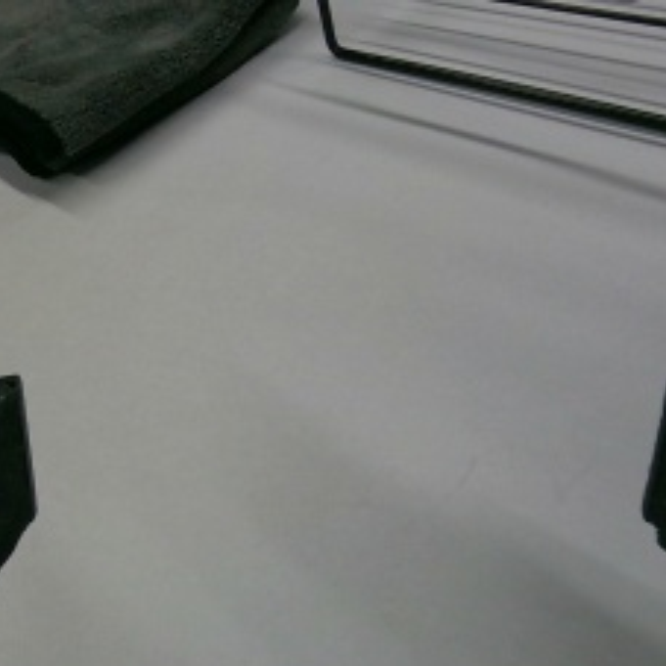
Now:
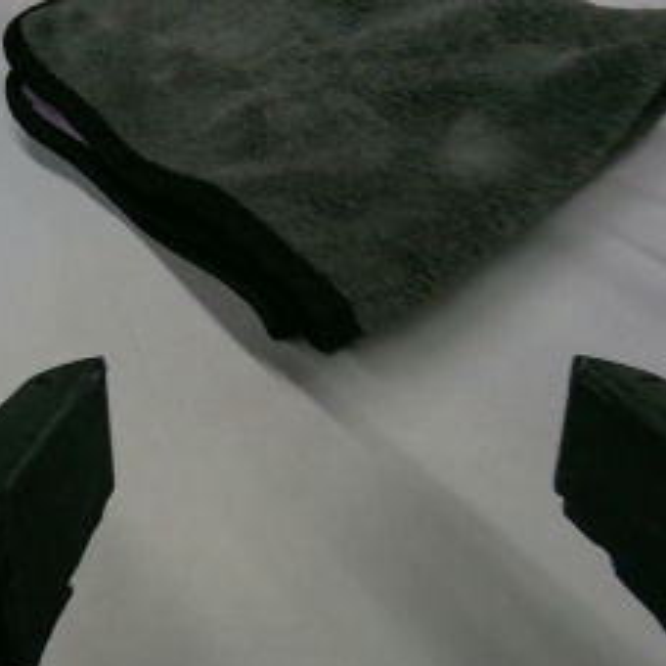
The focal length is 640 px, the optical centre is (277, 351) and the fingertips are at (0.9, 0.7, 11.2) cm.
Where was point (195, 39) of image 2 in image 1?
out of view
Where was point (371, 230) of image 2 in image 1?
[73, 87]
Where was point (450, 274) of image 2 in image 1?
[120, 101]
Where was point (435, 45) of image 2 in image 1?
out of view
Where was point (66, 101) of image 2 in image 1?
out of view
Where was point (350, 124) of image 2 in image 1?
[83, 41]
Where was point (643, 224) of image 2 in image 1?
[282, 71]
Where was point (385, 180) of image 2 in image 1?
[89, 61]
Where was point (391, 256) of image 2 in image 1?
[81, 96]
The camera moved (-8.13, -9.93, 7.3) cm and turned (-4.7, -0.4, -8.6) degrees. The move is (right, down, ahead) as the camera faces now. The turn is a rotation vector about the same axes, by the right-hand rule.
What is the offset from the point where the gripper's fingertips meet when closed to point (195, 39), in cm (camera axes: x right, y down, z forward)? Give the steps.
Same point in image 1: out of view, so can't triangulate
Depth ≈ 23.4 cm
Right of the camera = (x - centre x) * depth / focal length = (195 - 277) * 23.4 / 640 = -3.0 cm
Down from the camera = (y - centre y) * depth / focal length = (39 - 351) * 23.4 / 640 = -11.4 cm
From the fingertips = (right, down, depth) - fingertips = (-3.0, -11.4, 23.4) - (0.9, 0.7, 11.2) = (-3.9, -12.1, 12.2) cm
Between the fingers? no
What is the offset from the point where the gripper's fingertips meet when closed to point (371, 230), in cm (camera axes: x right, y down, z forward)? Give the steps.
Same point in image 1: (73, 87)
Lens distortion: small
Corrected for the turn = (73, 87) rotated by (4.7, 0.4, 8.6) degrees = (117, -5)
Parallax in x = 117 - 371 = -254 px
Pixels from centre = 117 - 277 = -160 px
Depth = (focal length * move right - pixels from centre * move ahead) / parallax = (640 * (-8.13) - (-160) * 7.3) / (-254) = (-5203.2 - (-1168)) / (-254) = -4035.2 / (-254) = 15.9 cm
Right of the camera = (x - centre x) * depth / focal length = (371 - 277) * 15.9 / 640 = 2.3 cm
Down from the camera = (y - centre y) * depth / focal length = (230 - 351) * 15.9 / 640 = -3.0 cm
From the fingertips = (right, down, depth) - fingertips = (2.3, -3.0, 15.9) - (0.9, 0.7, 11.2) = (1.4, -3.7, 4.7) cm
Between the fingers? no
